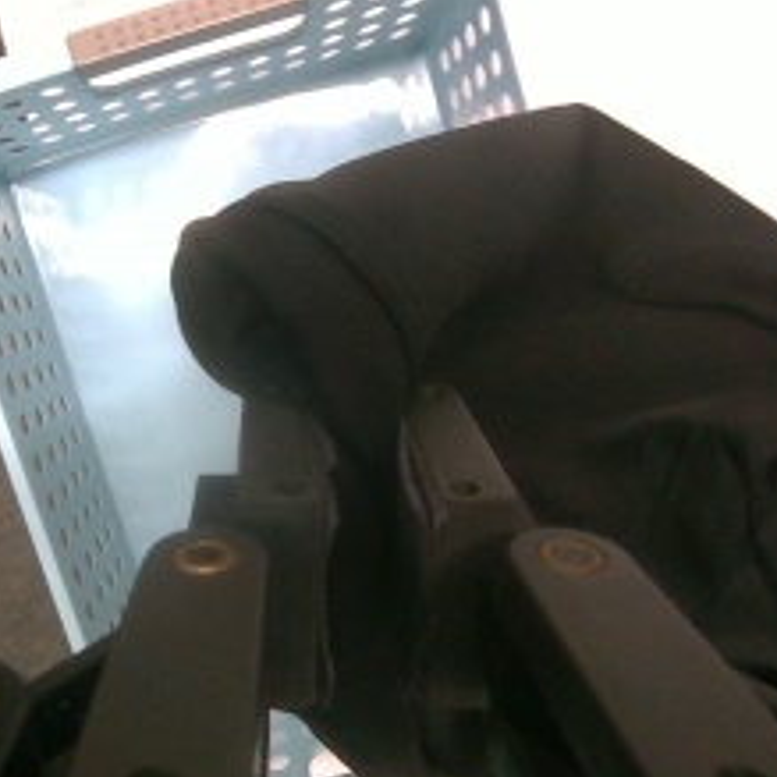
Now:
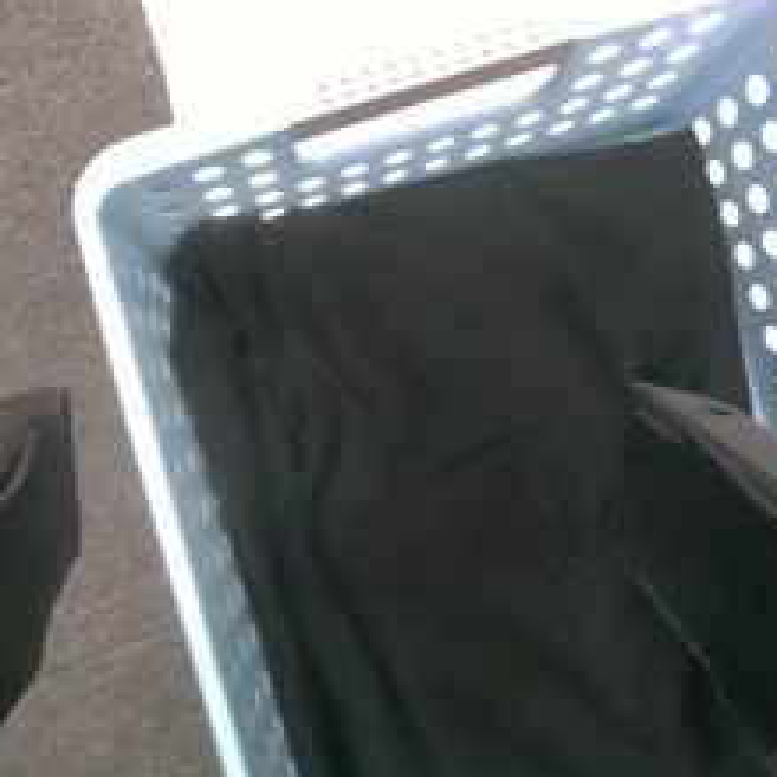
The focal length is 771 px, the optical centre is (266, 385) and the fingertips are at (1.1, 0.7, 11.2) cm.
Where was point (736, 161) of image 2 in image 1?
[463, 91]
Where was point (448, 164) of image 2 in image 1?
[237, 85]
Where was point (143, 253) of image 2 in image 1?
out of view
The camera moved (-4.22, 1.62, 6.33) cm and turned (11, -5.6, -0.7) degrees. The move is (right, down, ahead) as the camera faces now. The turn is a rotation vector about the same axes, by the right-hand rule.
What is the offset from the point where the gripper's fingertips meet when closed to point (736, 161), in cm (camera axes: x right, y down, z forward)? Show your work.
Match in image 1: (463, 91)
Lens distortion: small
Corrected for the turn = (463, 91) rotated by (-11, 5.6, 0.7) degrees = (536, 248)
Shift in x = 536 - 736 = -200 px
Pixels from centre = 536 - 266 = 270 px
Depth = (focal length * move right - pixels from centre * move ahead) / shift = (771 * (-4.22) - 270 * 6.33) / (-200) = (-3253.62 - 1709.1) / (-200) = -4962.72 / (-200) = 24.8 cm
Right of the camera ~ 15.3 cm
Down from the camera ~ -7.3 cm
From the fingertips = (right, down, depth) - fingertips = (15.3, -7.3, 24.8) - (1.1, 0.7, 11.2) = (14.2, -8.0, 13.6) cm
If I closed now, would that point be between the fingertips? no
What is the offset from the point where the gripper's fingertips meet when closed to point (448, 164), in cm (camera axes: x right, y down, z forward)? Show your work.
Match in image 1: (237, 85)
Lens distortion: small
Corrected for the turn = (237, 85) rotated by (-11, 5.6, 0.7) degrees = (315, 245)
Shift in x = 315 - 448 = -133 px
Pixels from centre = 315 - 266 = 49 px
Depth = (focal length * move right - pixels from centre * move ahead) / shift = (771 * (-4.22) - 49 * 6.33) / (-133) = (-3253.62 - 310.17) / (-133) = -3563.79 / (-133) = 26.8 cm
Right of the camera = (x - centre x) * depth / focal length = (448 - 266) * 26.8 / 771 = 6.3 cm
Down from the camera = (y - centre y) * depth / focal length = (164 - 385) * 26.8 / 771 = -7.7 cm
From the fingertips = (right, down, depth) - fingertips = (6.3, -7.7, 26.8) - (1.1, 0.7, 11.2) = (5.2, -8.4, 15.6) cm
If I closed now, would that point be between the fingertips? no
